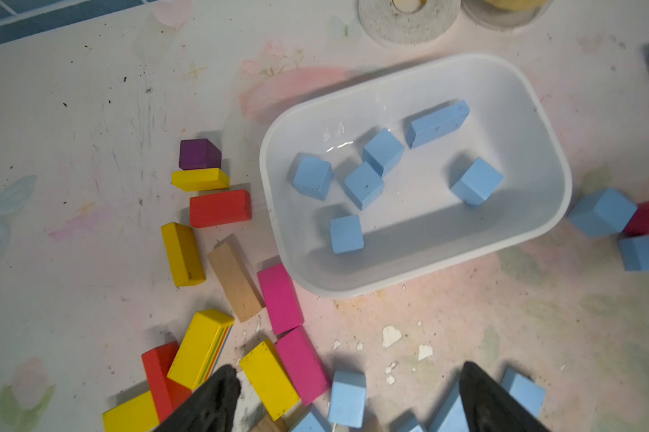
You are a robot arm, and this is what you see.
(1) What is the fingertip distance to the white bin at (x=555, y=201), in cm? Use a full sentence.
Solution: The gap from the gripper tips to the white bin at (x=555, y=201) is around 20.9 cm.
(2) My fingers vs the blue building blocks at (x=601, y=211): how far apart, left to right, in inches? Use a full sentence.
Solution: Lining my fingers up with the blue building blocks at (x=601, y=211) takes a sideways move of 9.1 in to the right.
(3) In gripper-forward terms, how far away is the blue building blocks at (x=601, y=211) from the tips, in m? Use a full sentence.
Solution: Measured along the approach axis, the fingertips are short of the blue building blocks at (x=601, y=211) by 0.147 m.
